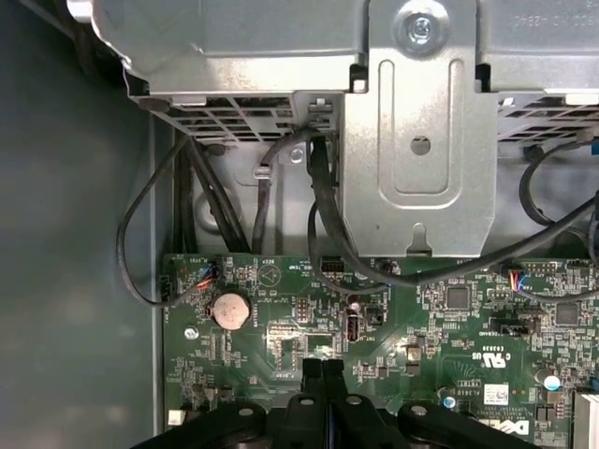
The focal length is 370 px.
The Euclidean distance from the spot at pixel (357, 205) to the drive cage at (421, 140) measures 2.9 centimetres.
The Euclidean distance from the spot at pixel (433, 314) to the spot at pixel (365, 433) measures 12.7 centimetres.
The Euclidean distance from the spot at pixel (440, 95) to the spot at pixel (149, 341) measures 18.0 centimetres.
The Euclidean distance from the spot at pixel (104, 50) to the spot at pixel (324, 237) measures 13.7 centimetres.
